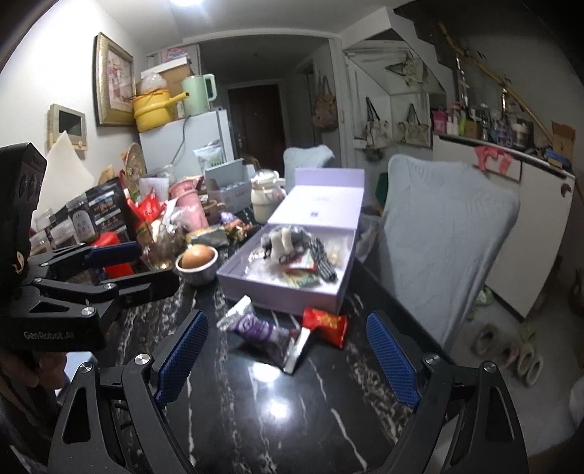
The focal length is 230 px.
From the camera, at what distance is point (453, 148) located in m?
1.16

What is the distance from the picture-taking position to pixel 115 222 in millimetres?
466

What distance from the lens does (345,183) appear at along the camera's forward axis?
0.66 meters

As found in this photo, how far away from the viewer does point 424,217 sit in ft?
1.77

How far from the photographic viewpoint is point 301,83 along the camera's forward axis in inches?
108.13

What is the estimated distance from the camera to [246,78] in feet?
9.49

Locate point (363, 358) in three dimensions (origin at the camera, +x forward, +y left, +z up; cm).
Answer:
(27.5, -10.6, -15.3)

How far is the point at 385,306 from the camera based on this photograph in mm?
355

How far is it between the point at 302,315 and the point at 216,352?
15.3 cm

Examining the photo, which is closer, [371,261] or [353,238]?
[353,238]

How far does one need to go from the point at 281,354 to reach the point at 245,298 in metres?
0.11

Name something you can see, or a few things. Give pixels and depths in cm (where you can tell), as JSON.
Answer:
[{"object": "red packet", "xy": [327, 325], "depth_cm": 30.3}, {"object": "purple packet", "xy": [263, 334], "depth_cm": 28.4}, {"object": "box", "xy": [343, 263]}]

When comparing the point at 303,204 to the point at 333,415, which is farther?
the point at 303,204

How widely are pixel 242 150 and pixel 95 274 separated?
3.81 metres

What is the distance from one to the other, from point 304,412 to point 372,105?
7.909 feet

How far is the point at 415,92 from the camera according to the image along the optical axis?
177.1 cm

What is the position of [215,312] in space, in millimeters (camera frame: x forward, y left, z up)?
(391, 134, -118)

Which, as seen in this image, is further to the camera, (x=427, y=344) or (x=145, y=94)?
(x=145, y=94)
